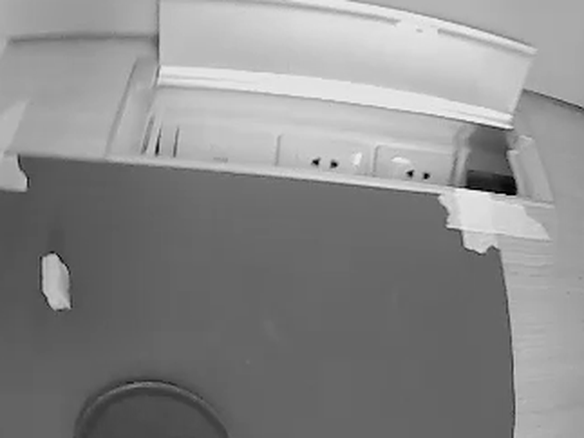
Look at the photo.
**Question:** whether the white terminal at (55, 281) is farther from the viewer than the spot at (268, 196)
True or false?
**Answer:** False.

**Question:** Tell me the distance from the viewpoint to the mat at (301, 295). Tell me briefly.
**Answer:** Roughly 29.7 centimetres.

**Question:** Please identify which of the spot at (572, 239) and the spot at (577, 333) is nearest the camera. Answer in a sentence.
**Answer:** The spot at (577, 333) is closest.

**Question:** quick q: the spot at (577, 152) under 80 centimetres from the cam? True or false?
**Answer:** True.

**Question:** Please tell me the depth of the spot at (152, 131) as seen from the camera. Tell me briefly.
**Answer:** Estimated at 36.9 centimetres.

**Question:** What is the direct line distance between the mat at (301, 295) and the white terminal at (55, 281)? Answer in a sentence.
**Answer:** They're about 14.2 centimetres apart.

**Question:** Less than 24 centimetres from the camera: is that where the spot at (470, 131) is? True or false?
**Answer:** False.

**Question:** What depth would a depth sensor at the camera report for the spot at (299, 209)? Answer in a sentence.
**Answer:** I'd say 33.0 centimetres.

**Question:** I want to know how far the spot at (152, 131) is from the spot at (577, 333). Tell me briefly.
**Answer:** About 35.9 centimetres, straight-line.

